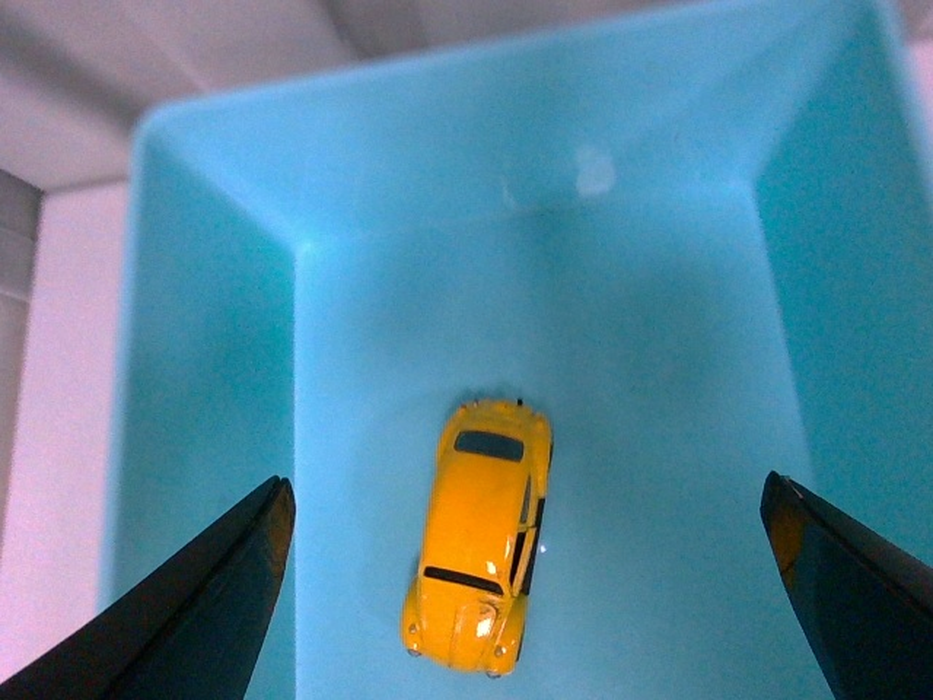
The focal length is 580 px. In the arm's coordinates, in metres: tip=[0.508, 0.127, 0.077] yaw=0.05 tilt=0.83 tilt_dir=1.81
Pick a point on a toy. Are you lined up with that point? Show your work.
Toy: at (480, 553)
Going straight down, the gripper lands at: (549, 508)
Offset right in the picture ≈ -0.023 m
Offset up in the picture ≈ -0.016 m
Picture right, in the arm's axes = (cos(yaw), sin(yaw)) = (cos(0.05), sin(0.05)) = (0.999, 0.050)
Picture up, in the arm's axes = (-sin(yaw), cos(yaw)) = (-0.050, 0.999)
Move = offset right × picture right + offset up × picture up = -0.023 × (0.999, 0.050) + (-0.016) × (-0.050, 0.999) = (-0.022, -0.017) m
Goal = tip + move = (0.508, 0.127) + (-0.022, -0.017) = (0.486, 0.110) m
Distance to move = √((-0.022)² + (-0.017)²) = 0.028 m
Lined up (within 0.02 m)? 0.028 ≥ 0.02, so no
